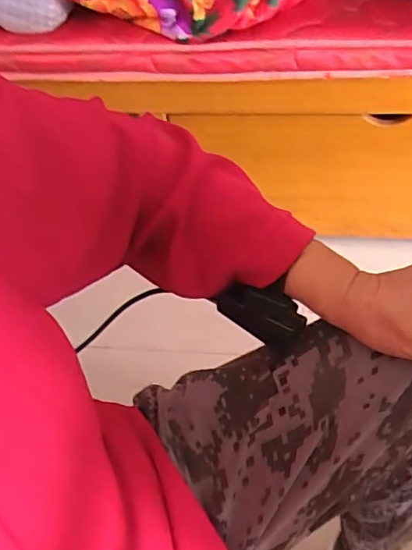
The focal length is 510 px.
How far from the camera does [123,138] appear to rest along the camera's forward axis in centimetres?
38.3

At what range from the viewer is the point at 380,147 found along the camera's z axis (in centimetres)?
99.6

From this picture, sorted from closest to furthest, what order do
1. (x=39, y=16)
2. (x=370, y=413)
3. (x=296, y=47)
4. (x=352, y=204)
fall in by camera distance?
(x=370, y=413)
(x=296, y=47)
(x=39, y=16)
(x=352, y=204)

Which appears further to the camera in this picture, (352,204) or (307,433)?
(352,204)

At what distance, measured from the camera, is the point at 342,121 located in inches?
38.13

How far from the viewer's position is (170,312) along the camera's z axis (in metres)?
1.09

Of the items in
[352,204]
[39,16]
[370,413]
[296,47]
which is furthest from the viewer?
[352,204]

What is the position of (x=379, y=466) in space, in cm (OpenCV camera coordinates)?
(14.8, 16.4, 40.3)

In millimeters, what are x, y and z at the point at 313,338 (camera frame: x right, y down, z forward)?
(93, 56, 421)

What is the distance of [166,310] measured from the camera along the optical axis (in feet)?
3.56

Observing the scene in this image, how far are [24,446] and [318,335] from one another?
0.24 m

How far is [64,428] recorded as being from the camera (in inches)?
12.00

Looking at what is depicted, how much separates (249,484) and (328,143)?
0.77 m

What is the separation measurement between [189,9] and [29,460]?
83.3 cm

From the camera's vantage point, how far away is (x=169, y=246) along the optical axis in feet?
1.31

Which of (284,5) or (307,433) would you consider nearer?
(307,433)

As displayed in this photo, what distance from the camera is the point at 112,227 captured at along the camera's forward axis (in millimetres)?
358

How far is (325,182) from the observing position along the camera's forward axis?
1090 mm

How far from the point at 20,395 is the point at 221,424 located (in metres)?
0.19

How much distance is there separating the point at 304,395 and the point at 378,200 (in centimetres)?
80.1

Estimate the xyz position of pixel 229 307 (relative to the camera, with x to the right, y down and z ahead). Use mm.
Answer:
(21, 29, 416)

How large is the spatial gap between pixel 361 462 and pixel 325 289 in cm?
15.0
